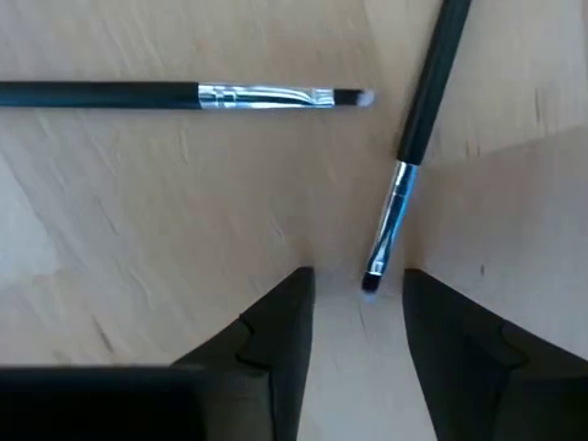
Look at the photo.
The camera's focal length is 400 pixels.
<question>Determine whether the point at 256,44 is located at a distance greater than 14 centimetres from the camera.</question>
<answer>No</answer>
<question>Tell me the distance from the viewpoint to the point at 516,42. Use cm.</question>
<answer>Depth: 8.3 centimetres.</answer>
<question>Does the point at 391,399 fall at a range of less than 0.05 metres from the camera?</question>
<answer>No</answer>
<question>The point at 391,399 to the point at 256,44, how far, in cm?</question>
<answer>10.3 centimetres or so.</answer>
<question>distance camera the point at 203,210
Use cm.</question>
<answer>Roughly 10.0 centimetres.</answer>
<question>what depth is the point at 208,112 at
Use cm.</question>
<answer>Its depth is about 9.2 centimetres.</answer>
